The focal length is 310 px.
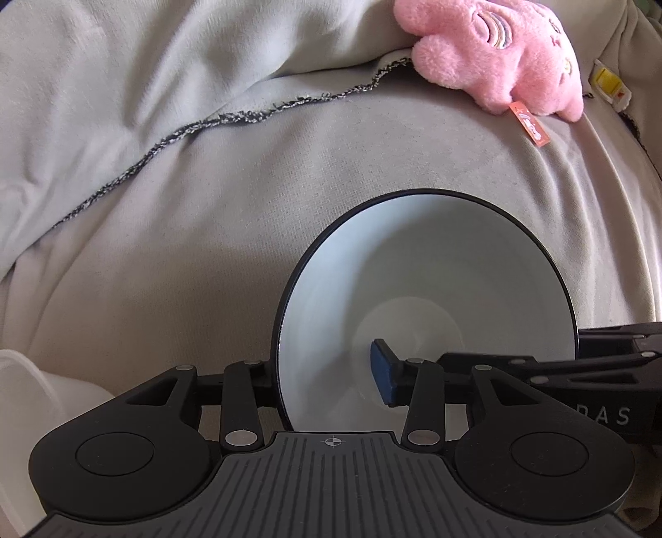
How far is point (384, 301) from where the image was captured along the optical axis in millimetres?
157

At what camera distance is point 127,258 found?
0.598 feet

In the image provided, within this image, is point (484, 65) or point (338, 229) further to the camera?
point (484, 65)

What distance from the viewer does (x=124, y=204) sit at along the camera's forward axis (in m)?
0.192

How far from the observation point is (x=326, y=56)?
22.5cm

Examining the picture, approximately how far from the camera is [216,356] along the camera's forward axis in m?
0.168

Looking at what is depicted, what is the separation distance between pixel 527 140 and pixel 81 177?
1.305 ft

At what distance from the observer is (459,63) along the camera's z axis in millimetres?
202

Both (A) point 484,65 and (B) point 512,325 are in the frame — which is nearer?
(B) point 512,325

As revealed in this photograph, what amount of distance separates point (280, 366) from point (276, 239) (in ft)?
0.346

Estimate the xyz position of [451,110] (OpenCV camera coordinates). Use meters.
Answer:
(0.108, -0.147, 0.237)

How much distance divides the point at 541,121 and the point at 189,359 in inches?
15.42

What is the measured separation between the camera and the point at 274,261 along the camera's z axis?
18.7 cm

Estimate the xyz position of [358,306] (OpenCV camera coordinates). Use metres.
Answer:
(0.013, 0.016, 0.150)

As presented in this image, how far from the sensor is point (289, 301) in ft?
0.360

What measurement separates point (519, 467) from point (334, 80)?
0.288m

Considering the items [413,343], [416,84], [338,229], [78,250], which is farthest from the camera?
[416,84]

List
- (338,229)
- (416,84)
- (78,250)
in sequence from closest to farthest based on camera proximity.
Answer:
(338,229), (78,250), (416,84)

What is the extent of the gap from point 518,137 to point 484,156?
53mm

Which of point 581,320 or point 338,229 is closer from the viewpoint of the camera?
point 338,229

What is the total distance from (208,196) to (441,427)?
0.647ft

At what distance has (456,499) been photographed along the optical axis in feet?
0.134

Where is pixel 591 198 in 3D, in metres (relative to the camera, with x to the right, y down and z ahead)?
(0.259, -0.075, 0.222)
